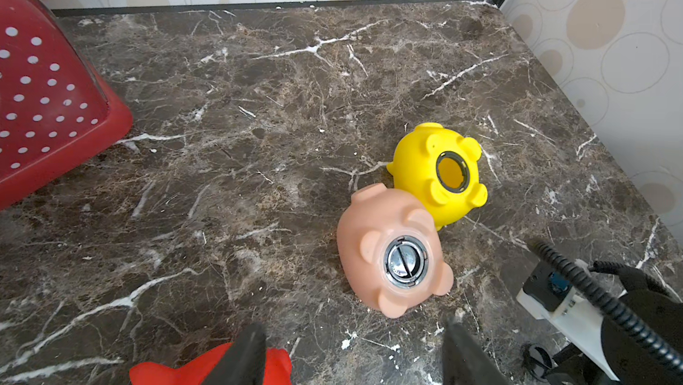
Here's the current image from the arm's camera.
How much farther forward along the tool axis is the peach-pink plastic piggy bank at <393, 253> than the fingertips? (in centimetres) Answer: In the gripper's forward direction, the gap from the tips to the peach-pink plastic piggy bank at <393, 253> measures 15.7 cm.
State whether the peach-pink plastic piggy bank at <393, 253> appears left or right of the gripper. Answer: With the gripper as reference, the peach-pink plastic piggy bank at <393, 253> sits to the right.
Side offset from my fingertips to the yellow plastic piggy bank at <437, 171>? (in centimetres) Answer: The left-right offset of the yellow plastic piggy bank at <437, 171> with respect to the end effector is 9.5 cm right.
How far should I advance the hand so its fingertips are level with the yellow plastic piggy bank at <437, 171>? (in centimetres) Answer: Depth-wise, along the approach, the yellow plastic piggy bank at <437, 171> lies in front of the fingers by 24.0 cm.
